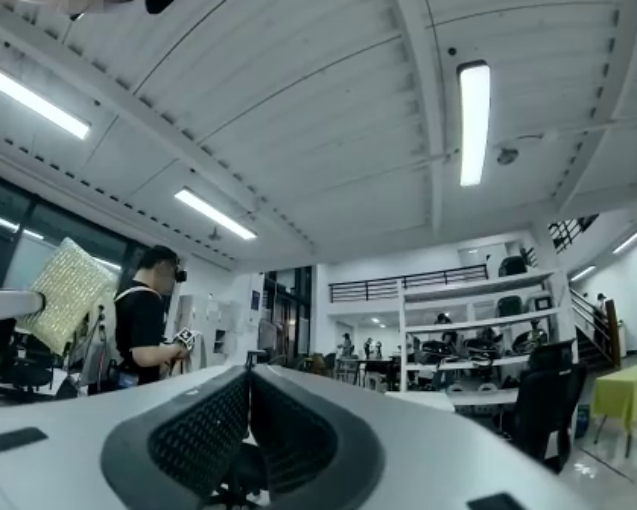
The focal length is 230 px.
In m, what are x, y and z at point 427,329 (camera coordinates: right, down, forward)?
(1.270, 0.828, 2.588)

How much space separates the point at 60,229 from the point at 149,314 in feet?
11.36

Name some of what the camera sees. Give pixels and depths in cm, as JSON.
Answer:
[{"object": "cloth", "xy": [69, 294], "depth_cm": 16.9}]

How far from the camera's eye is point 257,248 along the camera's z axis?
423.3 centimetres

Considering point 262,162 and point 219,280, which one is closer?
point 262,162

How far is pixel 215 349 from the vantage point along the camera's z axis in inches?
138.62

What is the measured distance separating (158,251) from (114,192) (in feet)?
8.39

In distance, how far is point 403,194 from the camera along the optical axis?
2.87 m

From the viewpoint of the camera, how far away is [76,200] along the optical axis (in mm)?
2099

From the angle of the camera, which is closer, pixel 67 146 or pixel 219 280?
pixel 67 146

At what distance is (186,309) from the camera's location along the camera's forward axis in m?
3.21

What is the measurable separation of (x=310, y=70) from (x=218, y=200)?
1999mm

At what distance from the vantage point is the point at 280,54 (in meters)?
1.28

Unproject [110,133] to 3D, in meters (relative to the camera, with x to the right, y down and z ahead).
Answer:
(-2.000, -1.274, 1.513)

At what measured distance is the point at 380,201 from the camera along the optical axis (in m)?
3.01

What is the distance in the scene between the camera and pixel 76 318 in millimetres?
172

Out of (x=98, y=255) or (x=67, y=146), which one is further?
(x=98, y=255)

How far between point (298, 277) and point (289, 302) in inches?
25.74
